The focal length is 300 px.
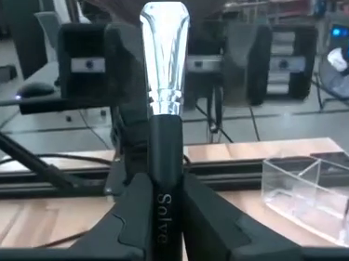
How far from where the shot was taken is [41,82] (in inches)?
37.99

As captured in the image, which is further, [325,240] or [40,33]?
[40,33]

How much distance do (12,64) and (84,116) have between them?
6.903ft

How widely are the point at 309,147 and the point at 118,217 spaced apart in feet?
2.164

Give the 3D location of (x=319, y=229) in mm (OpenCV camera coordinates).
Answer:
(201, 140, 448)

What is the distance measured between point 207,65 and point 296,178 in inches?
11.25

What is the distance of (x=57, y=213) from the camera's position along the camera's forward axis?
50.1 cm

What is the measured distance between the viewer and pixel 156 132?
10.0 cm

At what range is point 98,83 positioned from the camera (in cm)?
22.3

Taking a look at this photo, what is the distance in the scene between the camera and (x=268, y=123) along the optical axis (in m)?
2.890

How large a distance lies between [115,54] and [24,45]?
3.877 m

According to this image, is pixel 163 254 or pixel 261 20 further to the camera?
pixel 261 20

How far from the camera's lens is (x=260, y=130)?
2.752 metres

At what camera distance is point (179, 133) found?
10.2 cm

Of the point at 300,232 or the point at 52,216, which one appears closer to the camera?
the point at 300,232

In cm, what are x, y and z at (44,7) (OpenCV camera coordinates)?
(-158.8, -150.2, 351.5)

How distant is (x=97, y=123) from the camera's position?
9.855 ft
